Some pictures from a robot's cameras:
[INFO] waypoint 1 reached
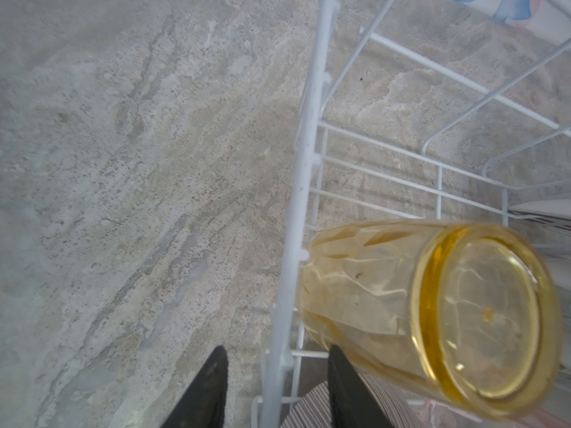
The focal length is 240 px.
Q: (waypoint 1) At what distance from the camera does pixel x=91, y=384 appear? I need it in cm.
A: ~13.5 centimetres
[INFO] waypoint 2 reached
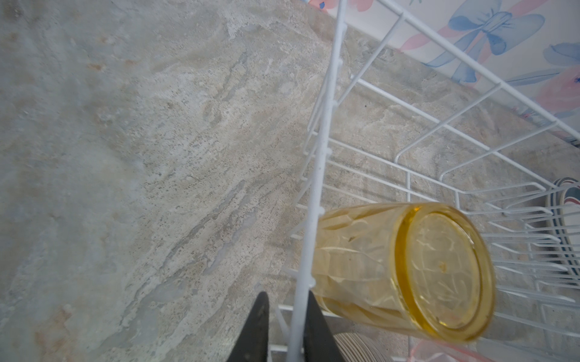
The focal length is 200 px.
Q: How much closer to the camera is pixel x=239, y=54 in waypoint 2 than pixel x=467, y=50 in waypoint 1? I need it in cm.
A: 6.4 centimetres
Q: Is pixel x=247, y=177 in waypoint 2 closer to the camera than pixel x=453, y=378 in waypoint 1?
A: no
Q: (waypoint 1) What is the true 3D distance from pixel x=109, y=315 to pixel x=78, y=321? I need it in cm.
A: ~1.6 centimetres
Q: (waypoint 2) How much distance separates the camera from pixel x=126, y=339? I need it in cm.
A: ~14.0 centimetres
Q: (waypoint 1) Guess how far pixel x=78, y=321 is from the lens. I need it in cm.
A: ~13.8 centimetres
